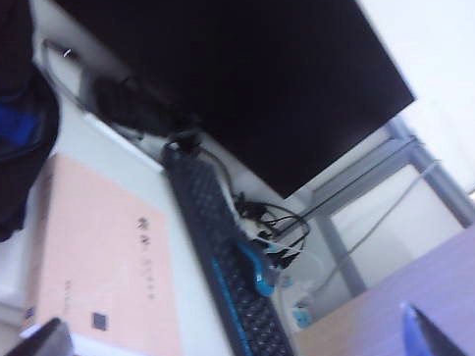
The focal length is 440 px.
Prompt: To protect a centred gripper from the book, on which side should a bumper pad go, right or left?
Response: Left.

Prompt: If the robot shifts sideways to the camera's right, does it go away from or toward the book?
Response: Away from.

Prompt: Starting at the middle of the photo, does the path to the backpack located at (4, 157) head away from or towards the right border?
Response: Away from.

